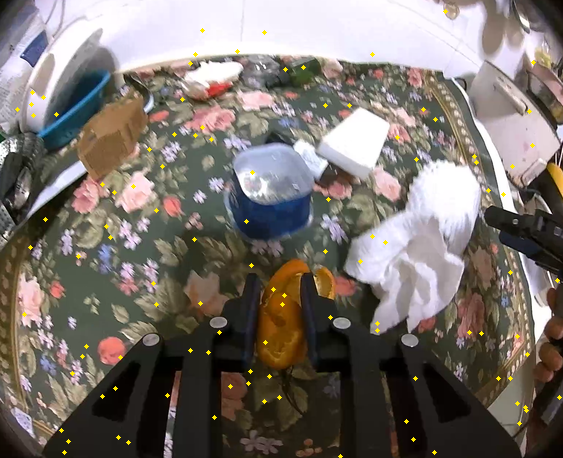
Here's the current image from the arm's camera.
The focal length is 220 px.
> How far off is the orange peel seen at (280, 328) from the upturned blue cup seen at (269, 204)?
about 76 mm
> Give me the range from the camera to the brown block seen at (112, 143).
about 167 mm
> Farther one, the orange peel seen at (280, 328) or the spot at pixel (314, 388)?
the spot at pixel (314, 388)
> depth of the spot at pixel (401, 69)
about 303 mm
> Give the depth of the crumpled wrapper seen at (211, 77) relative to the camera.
about 226 mm
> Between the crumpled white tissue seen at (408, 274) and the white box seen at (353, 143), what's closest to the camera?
the crumpled white tissue
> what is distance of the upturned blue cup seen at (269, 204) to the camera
about 141 mm
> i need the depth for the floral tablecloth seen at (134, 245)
about 154 mm
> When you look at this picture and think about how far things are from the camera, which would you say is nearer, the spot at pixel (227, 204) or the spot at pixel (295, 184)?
the spot at pixel (295, 184)
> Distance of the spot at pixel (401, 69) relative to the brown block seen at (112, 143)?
about 481 mm
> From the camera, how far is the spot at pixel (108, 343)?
about 114 mm
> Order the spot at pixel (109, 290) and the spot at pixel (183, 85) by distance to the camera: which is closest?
the spot at pixel (109, 290)
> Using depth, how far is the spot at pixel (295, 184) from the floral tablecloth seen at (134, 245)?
about 136 mm
